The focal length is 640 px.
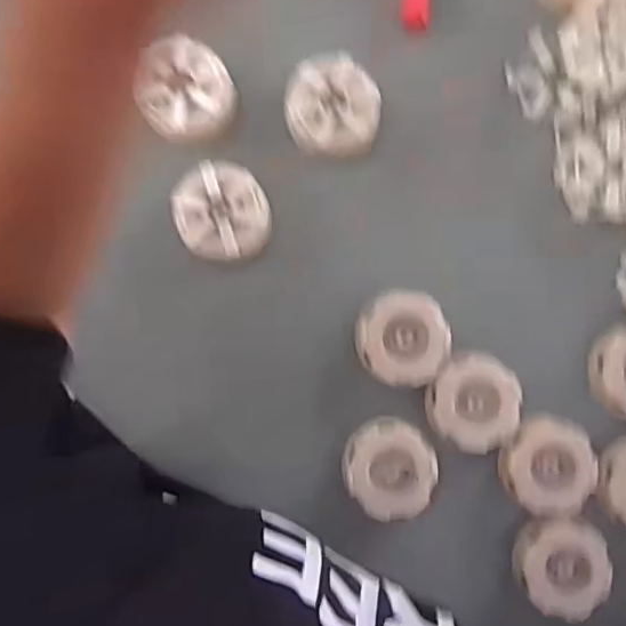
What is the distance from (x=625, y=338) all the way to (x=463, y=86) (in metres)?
0.21

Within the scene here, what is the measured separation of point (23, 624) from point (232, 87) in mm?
338

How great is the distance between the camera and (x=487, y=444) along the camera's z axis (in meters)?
0.43

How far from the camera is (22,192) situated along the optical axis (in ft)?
0.72

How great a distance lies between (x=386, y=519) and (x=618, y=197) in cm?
27.2

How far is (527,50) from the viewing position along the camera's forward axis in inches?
17.68

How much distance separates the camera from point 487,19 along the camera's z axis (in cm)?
45.1

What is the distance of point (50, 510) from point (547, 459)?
12.31 inches

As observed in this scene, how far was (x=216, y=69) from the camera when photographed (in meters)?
0.44

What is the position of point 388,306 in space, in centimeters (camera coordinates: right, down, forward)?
(5.1, -0.4, 43.2)

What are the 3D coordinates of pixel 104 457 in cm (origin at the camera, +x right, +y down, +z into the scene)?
(-11.1, 7.7, 34.5)

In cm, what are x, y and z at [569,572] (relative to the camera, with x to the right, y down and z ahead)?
(17.2, 17.5, 42.5)

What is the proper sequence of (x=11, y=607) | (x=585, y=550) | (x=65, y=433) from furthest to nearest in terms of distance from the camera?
(x=585, y=550), (x=65, y=433), (x=11, y=607)

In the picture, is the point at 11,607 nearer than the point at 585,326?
Yes

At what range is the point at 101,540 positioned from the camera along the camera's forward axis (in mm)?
335

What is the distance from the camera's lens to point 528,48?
1.473ft

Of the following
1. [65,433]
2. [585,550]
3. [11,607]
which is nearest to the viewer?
[11,607]

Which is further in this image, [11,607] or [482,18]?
[482,18]

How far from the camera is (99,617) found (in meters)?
0.33

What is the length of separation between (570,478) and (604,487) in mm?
27

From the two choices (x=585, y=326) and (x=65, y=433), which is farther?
(x=585, y=326)

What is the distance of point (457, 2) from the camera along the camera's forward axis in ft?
1.49

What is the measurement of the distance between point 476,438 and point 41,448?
0.27 metres
